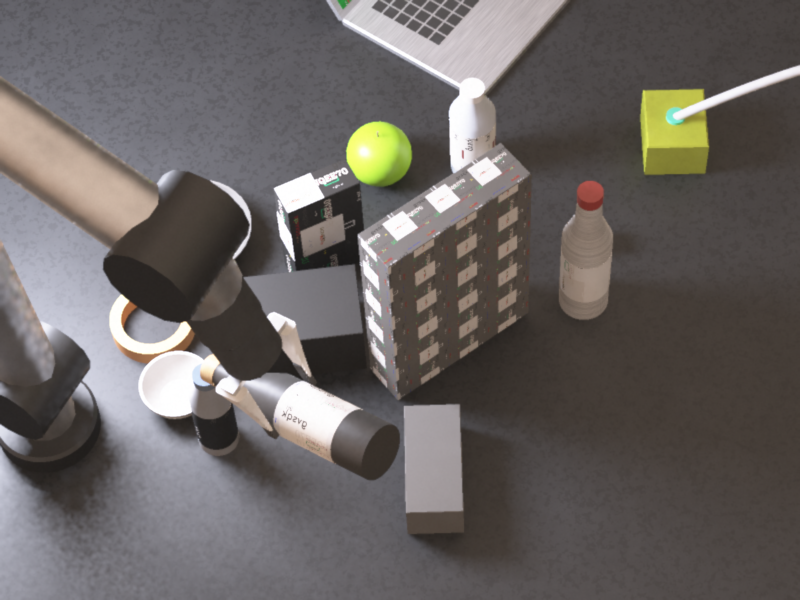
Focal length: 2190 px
The scene depth at the box at (320, 218) is 2.60 meters.
In the real scene, the box at (320, 218) and the bottle at (586, 256) are separated by 0.32 meters, point to point.
The bottle at (586, 256) sits 2.55 meters from the camera.
Straight-line distance, the bowl at (169, 384) to the point at (376, 161): 0.38 meters.
